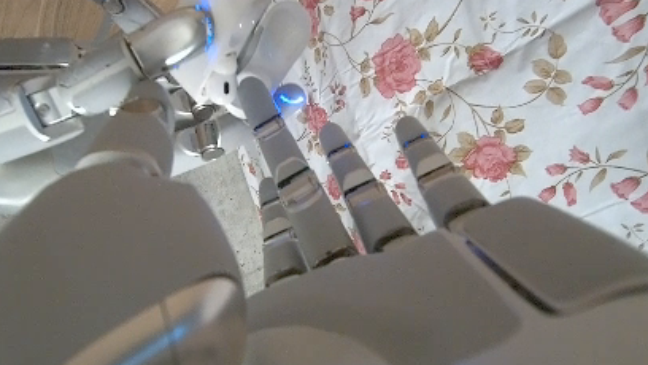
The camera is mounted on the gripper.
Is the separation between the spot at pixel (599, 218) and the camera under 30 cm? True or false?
false
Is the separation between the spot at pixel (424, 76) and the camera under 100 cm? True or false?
true
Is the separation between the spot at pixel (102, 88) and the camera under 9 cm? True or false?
false
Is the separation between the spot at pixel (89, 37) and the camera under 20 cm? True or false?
false
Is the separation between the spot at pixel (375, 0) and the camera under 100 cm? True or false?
true
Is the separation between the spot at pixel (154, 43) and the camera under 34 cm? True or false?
true
